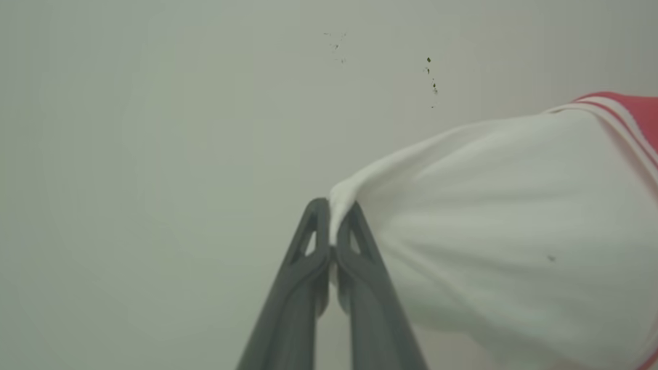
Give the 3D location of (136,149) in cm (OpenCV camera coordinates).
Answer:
(-18.5, -3.4, 34.9)

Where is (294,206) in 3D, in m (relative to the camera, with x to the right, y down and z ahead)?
(-0.034, 0.021, 0.355)

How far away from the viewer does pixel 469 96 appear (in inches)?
14.15

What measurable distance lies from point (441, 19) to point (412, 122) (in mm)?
109

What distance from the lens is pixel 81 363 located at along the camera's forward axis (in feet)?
1.166

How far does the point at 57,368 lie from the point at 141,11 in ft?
1.218

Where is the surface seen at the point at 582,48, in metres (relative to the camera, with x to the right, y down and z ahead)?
(0.273, -0.147, 0.363)

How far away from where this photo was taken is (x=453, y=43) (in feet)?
1.170

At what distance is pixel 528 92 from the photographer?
36.2 centimetres

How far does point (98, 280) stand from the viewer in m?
0.352

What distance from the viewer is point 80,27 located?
360mm

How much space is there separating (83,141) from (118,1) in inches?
5.87

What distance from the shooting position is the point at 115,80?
355 millimetres

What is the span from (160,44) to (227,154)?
0.433 ft

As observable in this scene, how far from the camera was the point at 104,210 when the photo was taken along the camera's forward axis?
349 millimetres

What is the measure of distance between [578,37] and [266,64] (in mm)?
331

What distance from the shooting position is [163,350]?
35.7cm

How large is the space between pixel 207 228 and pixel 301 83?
6.73 inches
